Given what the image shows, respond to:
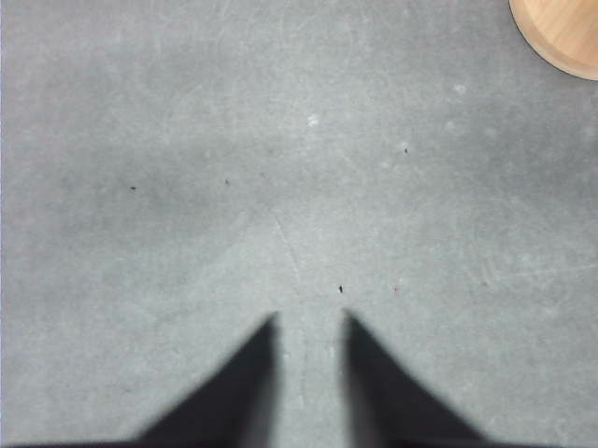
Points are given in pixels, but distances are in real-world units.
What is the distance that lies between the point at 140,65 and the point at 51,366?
0.245m

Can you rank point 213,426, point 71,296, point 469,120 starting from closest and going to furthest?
point 213,426, point 71,296, point 469,120

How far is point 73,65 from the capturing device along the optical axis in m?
0.348

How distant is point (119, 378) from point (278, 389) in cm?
12.0

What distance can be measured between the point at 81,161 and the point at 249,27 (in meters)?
0.175

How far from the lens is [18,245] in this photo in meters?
0.329

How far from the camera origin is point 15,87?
34.4 centimetres

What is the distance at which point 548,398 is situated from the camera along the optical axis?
12.95 inches

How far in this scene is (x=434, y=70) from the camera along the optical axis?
0.357 m

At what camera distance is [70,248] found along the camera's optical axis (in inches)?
13.00

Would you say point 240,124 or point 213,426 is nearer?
point 213,426

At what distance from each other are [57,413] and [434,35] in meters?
0.421

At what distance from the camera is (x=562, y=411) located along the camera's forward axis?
1.077ft

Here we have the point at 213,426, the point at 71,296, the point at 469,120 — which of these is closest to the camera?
the point at 213,426

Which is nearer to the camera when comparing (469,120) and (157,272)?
(157,272)

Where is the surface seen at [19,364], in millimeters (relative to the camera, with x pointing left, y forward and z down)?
(219, 319, 106)

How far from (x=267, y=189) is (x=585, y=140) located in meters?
0.266

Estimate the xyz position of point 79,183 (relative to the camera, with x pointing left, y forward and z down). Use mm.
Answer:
(182, 337, -32)

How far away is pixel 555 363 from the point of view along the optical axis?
33.2 centimetres

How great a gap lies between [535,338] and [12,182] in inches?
16.85

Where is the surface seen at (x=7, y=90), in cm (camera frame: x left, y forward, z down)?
(24.6, 34.3, -10.8)

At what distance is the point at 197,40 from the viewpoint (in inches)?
13.93
